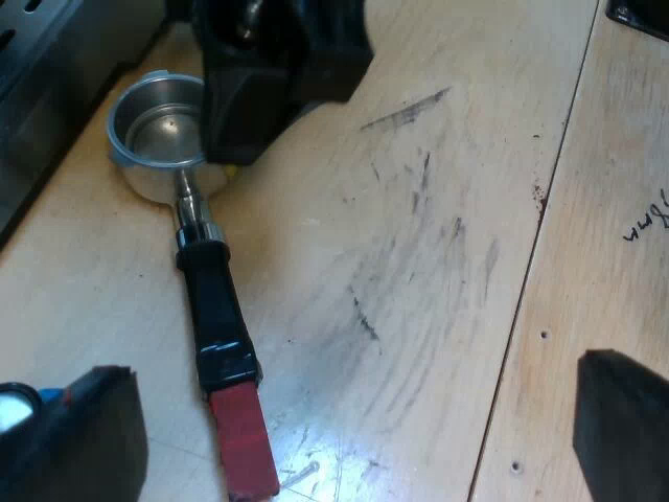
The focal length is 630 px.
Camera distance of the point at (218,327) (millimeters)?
279 mm.
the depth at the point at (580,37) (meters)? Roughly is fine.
0.43 m.
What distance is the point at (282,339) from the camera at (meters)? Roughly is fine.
0.31 m.
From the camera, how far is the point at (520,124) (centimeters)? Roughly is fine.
39 cm.
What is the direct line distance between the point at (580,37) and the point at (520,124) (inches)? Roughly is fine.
4 in.
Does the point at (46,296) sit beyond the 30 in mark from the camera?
No.
